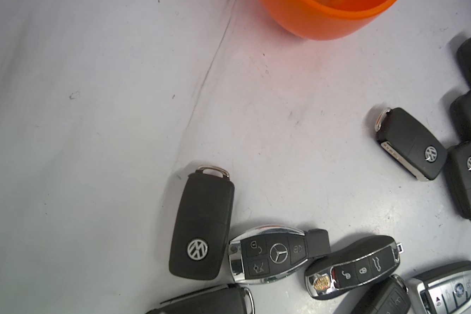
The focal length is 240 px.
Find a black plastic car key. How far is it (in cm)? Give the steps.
Pixel: (202, 233)
Edges: (175, 219), (229, 228)
Span in pixels = sqrt((229 - 175)^2 + (228 - 219)^2) = 55 px
Actual span ≈ 3.4 cm
Distance = focal length * actual span / span in pixels = 240 * 3.4 / 55 = 14.8 cm
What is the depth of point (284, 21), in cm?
14.9
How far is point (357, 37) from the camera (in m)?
0.20
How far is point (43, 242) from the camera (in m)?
0.14
